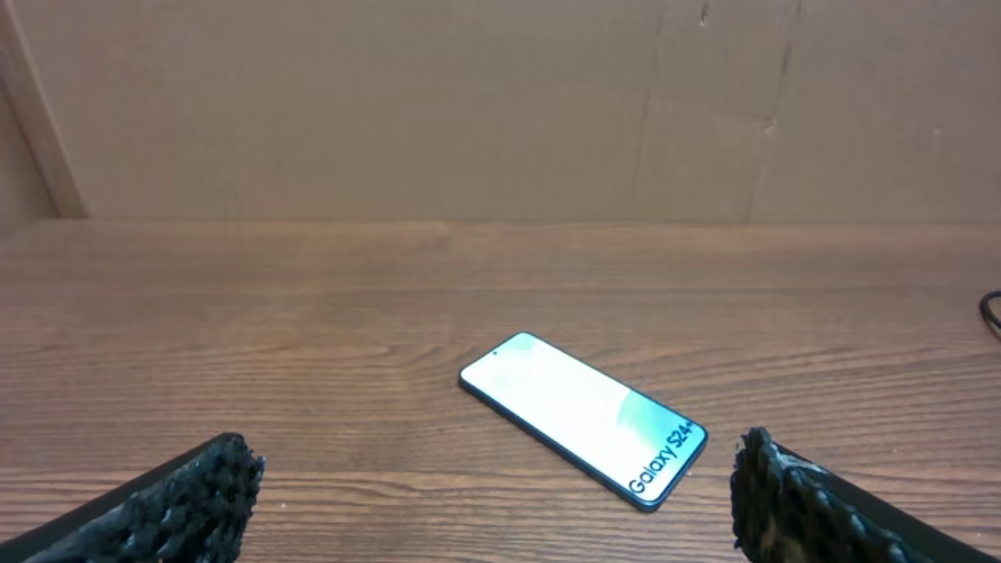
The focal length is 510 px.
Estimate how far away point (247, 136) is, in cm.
57.8
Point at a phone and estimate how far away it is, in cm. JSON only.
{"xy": [634, 444], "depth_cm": 31.1}
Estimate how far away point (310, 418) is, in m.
0.34
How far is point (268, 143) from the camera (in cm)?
58.1
